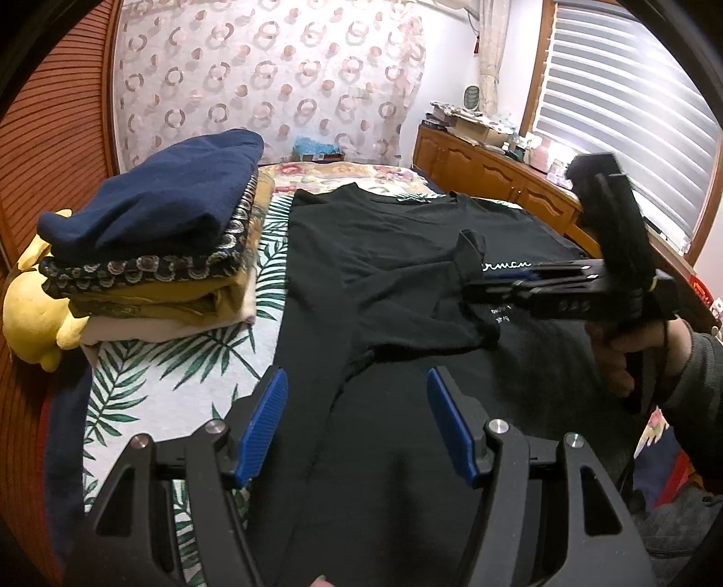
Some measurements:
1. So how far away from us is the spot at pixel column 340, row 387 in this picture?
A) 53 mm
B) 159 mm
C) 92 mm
B
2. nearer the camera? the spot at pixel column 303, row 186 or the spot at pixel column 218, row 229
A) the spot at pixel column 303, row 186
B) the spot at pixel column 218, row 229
B
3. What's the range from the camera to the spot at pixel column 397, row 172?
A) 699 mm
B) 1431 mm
B
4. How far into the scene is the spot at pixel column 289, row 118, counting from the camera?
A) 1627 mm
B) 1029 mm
A
